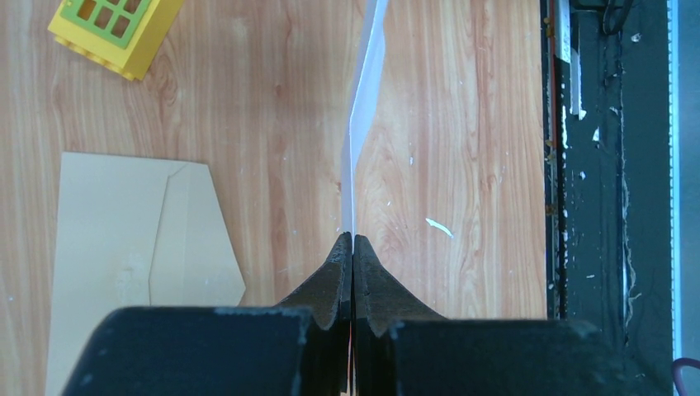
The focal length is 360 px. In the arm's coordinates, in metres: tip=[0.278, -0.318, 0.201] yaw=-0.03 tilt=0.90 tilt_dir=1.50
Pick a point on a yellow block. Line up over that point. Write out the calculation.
Yellow block: pixel (127, 61)
Where the gripper would land: (342, 220)
Gap right in the picture ~ -0.178 m
Gap up in the picture ~ 0.130 m
Picture right, in the arm's axes = (cos(yaw), sin(yaw)) = (cos(-0.03), sin(-0.03)) = (1.000, -0.030)
Picture up, in the arm's axes = (-sin(yaw), cos(yaw)) = (0.030, 1.000)
Move = gap right * picture right + gap up * picture up = -0.178 * (1.000, -0.030) + 0.130 * (0.030, 1.000) = (-0.174, 0.135) m
Target = tip + move = (0.278, -0.318) + (-0.174, 0.135) = (0.104, -0.183) m
Distance to move = sqrt((-0.174)**2 + 0.135**2) = 0.220 m
Lined up before moving (within 0.02 m)? 0.220 >= 0.02, so no
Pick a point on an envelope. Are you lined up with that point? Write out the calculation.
Envelope: pixel (144, 251)
Where the gripper would land: (342, 220)
Gap right in the picture ~ -0.178 m
Gap up in the picture ~ -0.028 m
Picture right, in the arm's axes = (cos(yaw), sin(yaw)) = (cos(-0.03), sin(-0.03)) = (1.000, -0.030)
Picture up, in the arm's axes = (-sin(yaw), cos(yaw)) = (0.030, 1.000)
Move = gap right * picture right + gap up * picture up = -0.178 * (1.000, -0.030) + (-0.028) * (0.030, 1.000) = (-0.179, -0.023) m
Target = tip + move = (0.278, -0.318) + (-0.179, -0.023) = (0.099, -0.341) m
Distance to move = sqrt((-0.179)**2 + (-0.023)**2) = 0.180 m
Lined up (within 0.02 m)? 0.180 >= 0.02, so no
